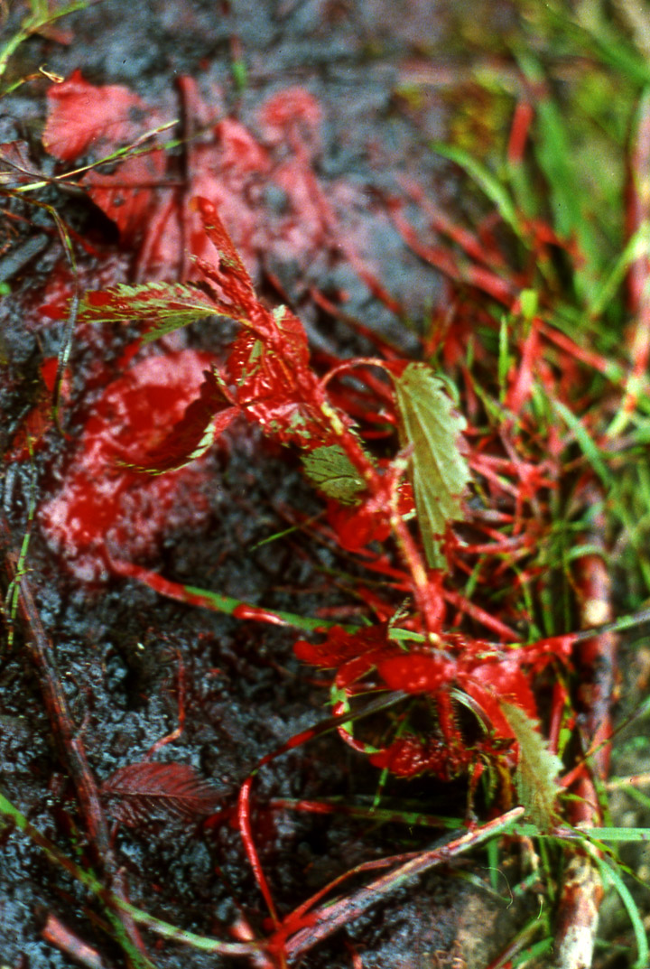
The green leaf @ (x=432, y=452) is how far from the camera (millimeters)? About 248 millimetres
Tell me the actual length of the green leaf @ (x=432, y=452). I need it in millimeters. About 55 millimetres
